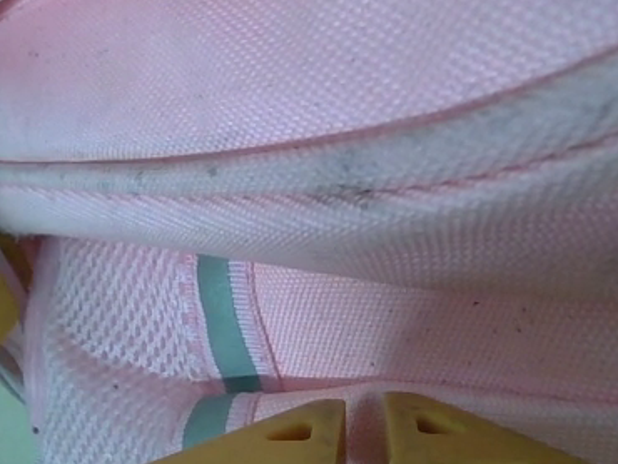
**What distance is the spot at pixel (465, 194) from the camera at?**
0.070 m.

**Of the spot at pixel (530, 217) and the spot at pixel (441, 366), which is a longer way from the camera?**
The spot at pixel (441, 366).

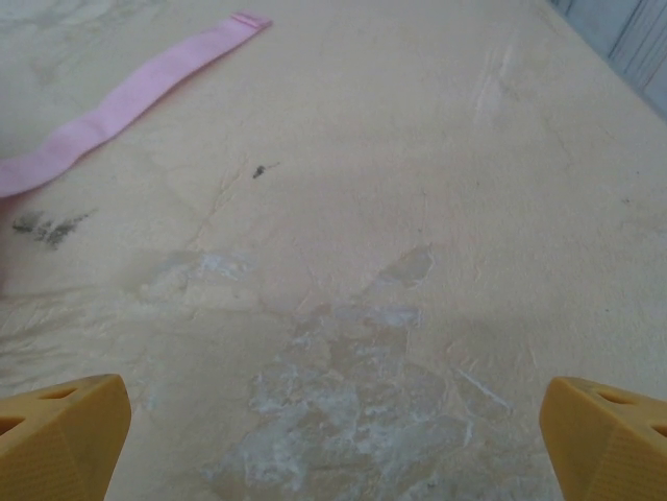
**What distance is the strap located at (126, 100) from the camera at?**
0.231 m.

**Of the spot at pixel (402, 88) and the spot at pixel (194, 159), which is a longer way from the camera?**
The spot at pixel (402, 88).

